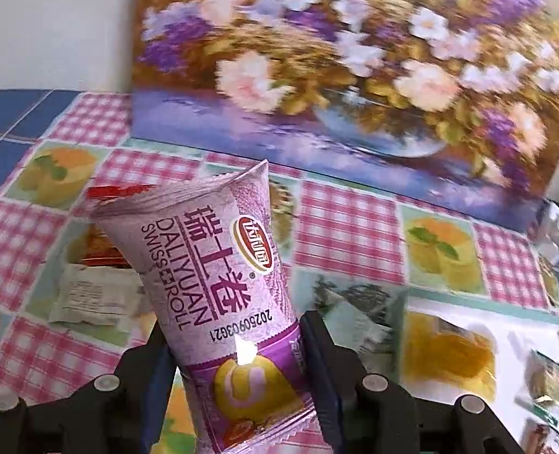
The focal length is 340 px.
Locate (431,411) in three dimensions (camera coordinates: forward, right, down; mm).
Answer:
(71, 41, 46)

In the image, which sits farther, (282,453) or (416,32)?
(416,32)

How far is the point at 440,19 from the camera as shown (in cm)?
29.7

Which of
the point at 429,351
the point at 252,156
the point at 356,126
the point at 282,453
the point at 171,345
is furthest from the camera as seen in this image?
the point at 252,156

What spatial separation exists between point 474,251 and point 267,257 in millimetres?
387

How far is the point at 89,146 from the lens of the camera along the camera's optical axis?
1.314 feet

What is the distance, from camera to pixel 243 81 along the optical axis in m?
0.367

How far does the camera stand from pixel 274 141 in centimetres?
40.6

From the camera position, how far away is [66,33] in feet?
1.363

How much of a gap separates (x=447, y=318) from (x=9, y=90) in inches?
32.28

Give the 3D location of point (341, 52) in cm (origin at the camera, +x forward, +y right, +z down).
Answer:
(33.7, 7.3, -19.1)

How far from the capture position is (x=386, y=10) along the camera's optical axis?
0.303 m

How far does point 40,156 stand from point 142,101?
0.166 metres

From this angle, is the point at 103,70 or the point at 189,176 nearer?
the point at 189,176

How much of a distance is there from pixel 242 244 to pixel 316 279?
23.8 cm

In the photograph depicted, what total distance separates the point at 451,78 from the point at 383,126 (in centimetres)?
10.7

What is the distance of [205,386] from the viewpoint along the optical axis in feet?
0.297

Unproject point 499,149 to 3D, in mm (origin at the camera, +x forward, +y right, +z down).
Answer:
(371, 292, -100)

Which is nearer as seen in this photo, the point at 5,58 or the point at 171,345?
the point at 171,345

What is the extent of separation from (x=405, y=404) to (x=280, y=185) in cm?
34.6

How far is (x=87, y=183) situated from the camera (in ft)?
1.176

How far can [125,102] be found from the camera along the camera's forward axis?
47.3 centimetres

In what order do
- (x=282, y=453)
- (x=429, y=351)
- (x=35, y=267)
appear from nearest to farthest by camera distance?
(x=282, y=453) < (x=429, y=351) < (x=35, y=267)
